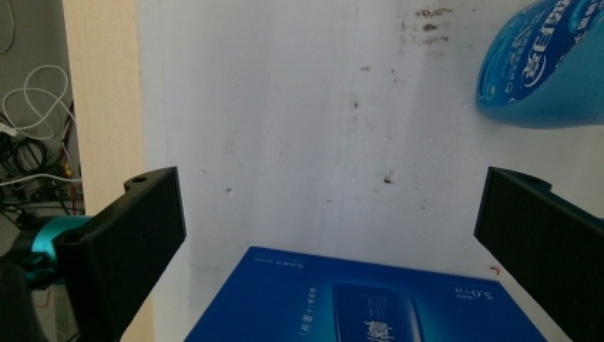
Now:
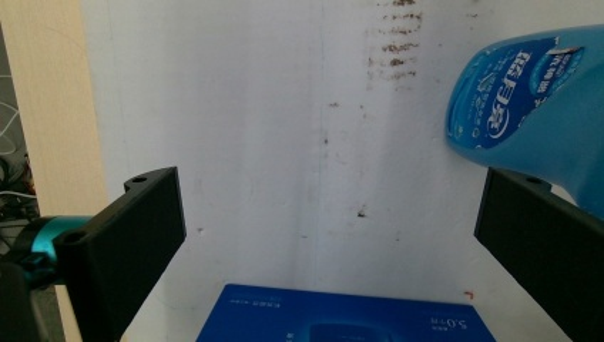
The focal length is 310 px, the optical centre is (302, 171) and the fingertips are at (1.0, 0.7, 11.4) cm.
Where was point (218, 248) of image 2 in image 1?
[245, 210]
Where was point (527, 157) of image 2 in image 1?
[563, 100]
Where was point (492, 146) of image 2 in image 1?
[526, 94]
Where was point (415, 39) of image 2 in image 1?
[448, 4]
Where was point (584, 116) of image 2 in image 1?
out of view
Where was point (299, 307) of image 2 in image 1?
[322, 269]
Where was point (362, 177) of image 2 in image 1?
[390, 142]
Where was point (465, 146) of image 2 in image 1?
[497, 104]
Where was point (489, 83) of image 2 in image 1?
[525, 37]
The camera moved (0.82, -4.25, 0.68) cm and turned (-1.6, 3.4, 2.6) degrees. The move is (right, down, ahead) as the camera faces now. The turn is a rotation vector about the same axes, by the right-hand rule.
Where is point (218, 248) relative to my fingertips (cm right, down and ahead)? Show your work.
Same point in image 1: (245, 210)
Lens distortion: small
Without the rotation = (245, 210) rotated by (1.6, -3.4, -2.6) degrees = (228, 205)
Disparity in y = 205 - 248 = -43 px
Pixels from centre = 205 - 171 = 34 px
Depth = (focal length * move down - pixels from centre * move ahead) / disparity = (310 * (-4.25) - 34 * 0.68) / (-43) = (-1317.5 - 23.12) / (-43) = -1340.62 / (-43) = 31.2 cm
Right of the camera = (x - centre x) * depth / focal length = (218 - 302) * 31.2 / 310 = -8.5 cm
Down from the camera = (y - centre y) * depth / focal length = (248 - 171) * 31.2 / 310 = 7.7 cm
From the fingertips = (right, down, depth) - fingertips = (-8.5, 7.7, 31.2) - (1.0, 0.7, 11.4) = (-9.5, 7.0, 19.8) cm
Is that point where the fingertips would close? no
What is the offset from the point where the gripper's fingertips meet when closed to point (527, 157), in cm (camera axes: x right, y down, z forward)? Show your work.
Same point in image 1: (563, 100)
Lens distortion: small
Without the rotation = (563, 100) rotated by (1.6, -3.4, -2.6) degrees = (531, 83)
Disparity in y = 83 - 157 = -74 px
Pixels from centre = 83 - 171 = -88 px
Depth = (focal length * move down - pixels from centre * move ahead) / disparity = (310 * (-4.25) - (-88) * 0.68) / (-74) = (-1317.5 - (-59.84)) / (-74) = -1257.66 / (-74) = 17.0 cm
Right of the camera: about 12.5 cm
Down from the camera: about -0.8 cm
From the fingertips = (right, down, depth) - fingertips = (12.5, -0.8, 17.0) - (1.0, 0.7, 11.4) = (11.5, -1.5, 5.6) cm
Is that point where the fingertips would close? no
